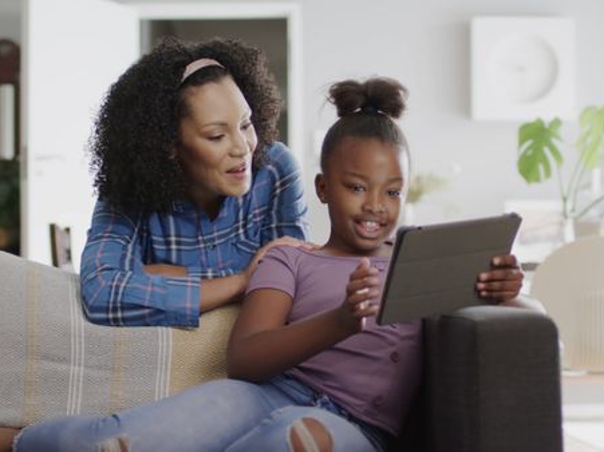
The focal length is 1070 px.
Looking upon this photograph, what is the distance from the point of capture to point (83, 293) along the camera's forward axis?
1.79m

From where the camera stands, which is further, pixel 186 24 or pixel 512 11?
pixel 186 24

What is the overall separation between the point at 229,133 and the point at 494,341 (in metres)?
0.64

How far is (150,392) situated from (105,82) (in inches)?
140

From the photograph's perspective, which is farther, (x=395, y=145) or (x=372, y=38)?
(x=372, y=38)

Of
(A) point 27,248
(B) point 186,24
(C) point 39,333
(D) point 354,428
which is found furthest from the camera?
(B) point 186,24

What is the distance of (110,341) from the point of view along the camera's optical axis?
5.87 ft

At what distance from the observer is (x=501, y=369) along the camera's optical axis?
1441mm

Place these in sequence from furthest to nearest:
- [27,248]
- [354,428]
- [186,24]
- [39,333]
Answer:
[186,24] → [27,248] → [39,333] → [354,428]

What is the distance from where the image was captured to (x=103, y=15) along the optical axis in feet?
16.8

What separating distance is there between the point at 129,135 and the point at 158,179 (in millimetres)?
106

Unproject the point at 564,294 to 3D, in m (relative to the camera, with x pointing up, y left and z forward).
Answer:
(-0.20, -0.76, 3.11)

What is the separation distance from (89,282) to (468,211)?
3.65 metres

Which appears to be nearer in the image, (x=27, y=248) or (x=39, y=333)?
(x=39, y=333)

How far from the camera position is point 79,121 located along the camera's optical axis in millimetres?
5022

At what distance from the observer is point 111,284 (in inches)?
69.2

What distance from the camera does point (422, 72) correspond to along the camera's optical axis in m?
5.31

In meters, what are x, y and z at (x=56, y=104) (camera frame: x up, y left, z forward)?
(0.55, 1.11, 4.84)

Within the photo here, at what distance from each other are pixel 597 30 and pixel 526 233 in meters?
1.14

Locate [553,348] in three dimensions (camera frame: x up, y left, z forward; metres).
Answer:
(-0.17, -0.34, 1.46)

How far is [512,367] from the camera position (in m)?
1.44

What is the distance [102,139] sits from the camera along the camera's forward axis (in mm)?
1940

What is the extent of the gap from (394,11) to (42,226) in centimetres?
203
